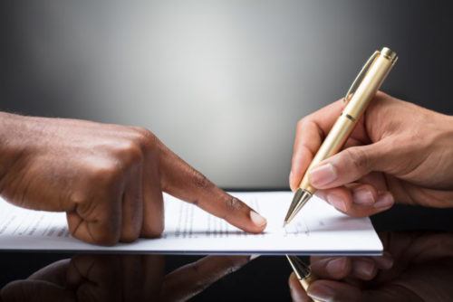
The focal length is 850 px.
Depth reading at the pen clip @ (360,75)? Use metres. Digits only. 0.565
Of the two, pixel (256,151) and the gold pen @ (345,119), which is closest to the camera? gold pen @ (345,119)
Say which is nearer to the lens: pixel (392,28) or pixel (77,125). pixel (77,125)
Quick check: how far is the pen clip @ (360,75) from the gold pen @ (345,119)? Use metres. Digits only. 0.054
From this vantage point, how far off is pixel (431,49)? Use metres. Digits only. 0.673
